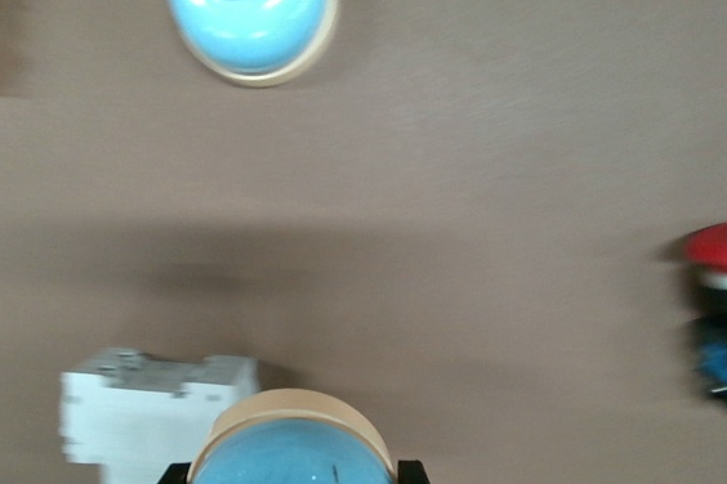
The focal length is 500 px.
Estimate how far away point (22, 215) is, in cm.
23.0
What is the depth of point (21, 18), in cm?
20.9
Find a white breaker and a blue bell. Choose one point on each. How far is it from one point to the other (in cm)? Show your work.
White breaker: pixel (139, 413), depth ≈ 20.9 cm
Blue bell: pixel (257, 37), depth ≈ 18.0 cm
Gap in the image plane ≈ 15.3 cm
Depth gap = 20.9 - 18.0 = 2.9 cm
Total distance = √(gap in the image plane² + depth gap²) = √(15.3² + 2.9²) = 15.6 cm
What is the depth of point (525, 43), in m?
0.195
